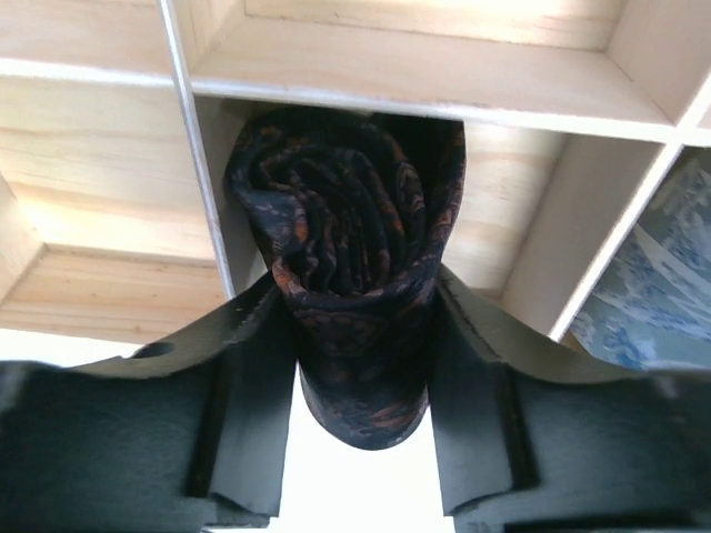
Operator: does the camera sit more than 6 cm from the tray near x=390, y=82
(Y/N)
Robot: Y
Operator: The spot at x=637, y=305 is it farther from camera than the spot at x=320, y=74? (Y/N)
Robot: Y
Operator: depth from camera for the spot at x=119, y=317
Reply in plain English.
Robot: Along the camera's viewing axis, the spot at x=119, y=317 is 18.4 cm out.
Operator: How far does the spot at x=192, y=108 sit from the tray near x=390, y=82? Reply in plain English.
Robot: Measured point to point, the tray near x=390, y=82 and the spot at x=192, y=108 are 4.5 cm apart.
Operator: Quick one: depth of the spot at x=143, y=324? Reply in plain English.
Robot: The spot at x=143, y=324 appears at a camera distance of 18.3 cm.
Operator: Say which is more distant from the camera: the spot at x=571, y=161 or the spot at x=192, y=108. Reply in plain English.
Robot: Between the spot at x=571, y=161 and the spot at x=192, y=108, the one lying at greater depth is the spot at x=571, y=161.
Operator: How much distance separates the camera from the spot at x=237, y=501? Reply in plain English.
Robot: The spot at x=237, y=501 lies at roughly 8.2 cm from the camera.
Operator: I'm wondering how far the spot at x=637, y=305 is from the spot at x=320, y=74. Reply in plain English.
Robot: Measured point to point, the spot at x=320, y=74 and the spot at x=637, y=305 are 11.9 cm apart.
